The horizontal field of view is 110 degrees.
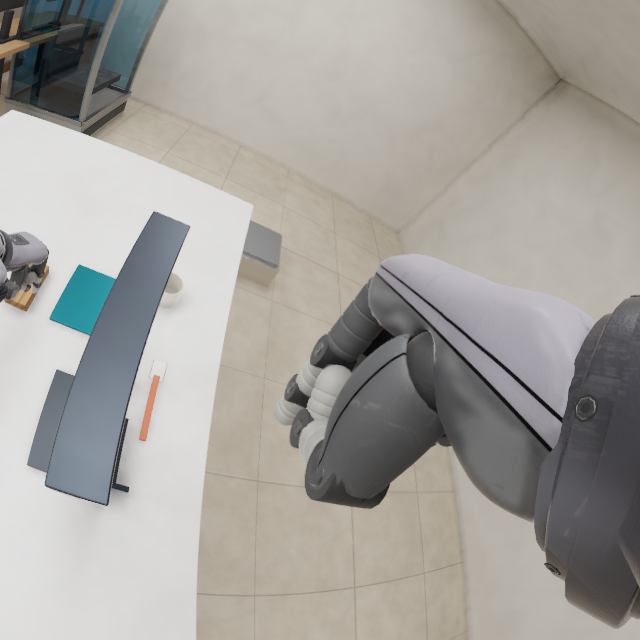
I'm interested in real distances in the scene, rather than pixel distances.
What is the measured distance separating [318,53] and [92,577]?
3.660 metres

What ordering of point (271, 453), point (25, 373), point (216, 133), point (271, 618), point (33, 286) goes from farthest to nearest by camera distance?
1. point (216, 133)
2. point (271, 453)
3. point (271, 618)
4. point (25, 373)
5. point (33, 286)

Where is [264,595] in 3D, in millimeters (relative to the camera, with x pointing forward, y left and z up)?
(1182, 262, -1302)

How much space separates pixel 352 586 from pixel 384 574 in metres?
0.252

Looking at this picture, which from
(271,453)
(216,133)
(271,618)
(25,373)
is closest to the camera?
(25,373)

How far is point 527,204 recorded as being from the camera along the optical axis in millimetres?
2543

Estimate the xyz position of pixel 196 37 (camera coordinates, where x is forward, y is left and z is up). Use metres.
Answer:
(2.205, 1.172, 2.682)

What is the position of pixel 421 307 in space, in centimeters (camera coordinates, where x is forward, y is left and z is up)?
(8.4, -2.7, 0.3)

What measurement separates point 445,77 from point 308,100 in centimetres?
142.6

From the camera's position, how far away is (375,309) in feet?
0.364

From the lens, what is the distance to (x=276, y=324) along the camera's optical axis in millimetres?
2178

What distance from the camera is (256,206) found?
108.76 inches

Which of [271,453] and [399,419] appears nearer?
[399,419]

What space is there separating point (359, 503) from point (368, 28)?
3.509m

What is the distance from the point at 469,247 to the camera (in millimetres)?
3067

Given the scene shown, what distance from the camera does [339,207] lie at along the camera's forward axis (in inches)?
144.33

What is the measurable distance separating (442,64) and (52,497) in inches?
154.06

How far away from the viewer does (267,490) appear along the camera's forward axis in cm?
152.7

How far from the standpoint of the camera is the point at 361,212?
394.2 centimetres

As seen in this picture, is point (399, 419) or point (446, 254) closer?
point (399, 419)

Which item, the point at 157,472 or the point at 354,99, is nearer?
the point at 157,472

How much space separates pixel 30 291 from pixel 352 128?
3.347 m

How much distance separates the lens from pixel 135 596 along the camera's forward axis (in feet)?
1.349
